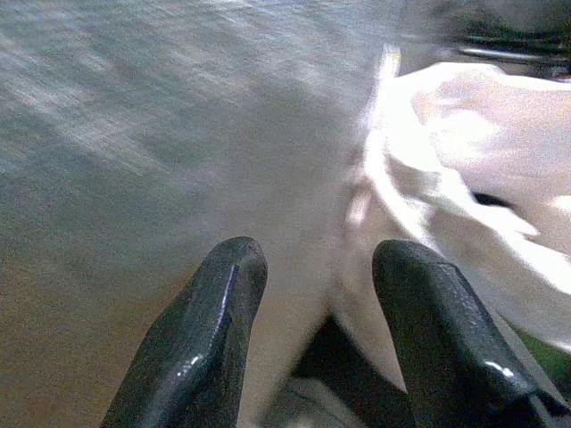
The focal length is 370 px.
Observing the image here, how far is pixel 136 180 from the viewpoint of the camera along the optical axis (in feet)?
0.312

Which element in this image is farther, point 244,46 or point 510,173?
point 510,173

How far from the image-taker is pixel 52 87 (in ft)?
0.237

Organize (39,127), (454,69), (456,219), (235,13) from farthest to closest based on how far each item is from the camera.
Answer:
(454,69) → (456,219) → (235,13) → (39,127)

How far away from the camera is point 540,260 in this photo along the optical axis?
0.957ft

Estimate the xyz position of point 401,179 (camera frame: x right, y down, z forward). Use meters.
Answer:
(0.123, -0.042, 0.391)

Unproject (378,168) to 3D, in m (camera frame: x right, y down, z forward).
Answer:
(0.109, -0.060, 0.433)

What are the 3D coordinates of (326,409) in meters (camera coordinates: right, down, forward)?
(0.086, 0.429, 0.810)

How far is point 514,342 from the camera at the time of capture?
0.063 meters

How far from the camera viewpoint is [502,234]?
0.299 m

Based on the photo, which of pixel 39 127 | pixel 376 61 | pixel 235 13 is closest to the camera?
pixel 39 127

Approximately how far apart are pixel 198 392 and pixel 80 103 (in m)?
0.067

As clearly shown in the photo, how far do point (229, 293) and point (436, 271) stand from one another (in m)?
0.041

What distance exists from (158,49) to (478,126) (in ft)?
1.936

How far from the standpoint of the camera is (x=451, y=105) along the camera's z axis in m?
0.539

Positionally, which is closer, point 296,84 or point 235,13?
point 235,13

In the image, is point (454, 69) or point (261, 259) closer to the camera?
point (261, 259)

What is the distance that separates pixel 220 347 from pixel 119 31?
0.068 metres

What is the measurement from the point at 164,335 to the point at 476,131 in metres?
0.620

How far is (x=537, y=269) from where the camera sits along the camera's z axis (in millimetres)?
291

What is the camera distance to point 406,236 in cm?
37.7

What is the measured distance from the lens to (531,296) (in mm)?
299

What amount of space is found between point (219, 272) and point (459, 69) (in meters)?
0.551
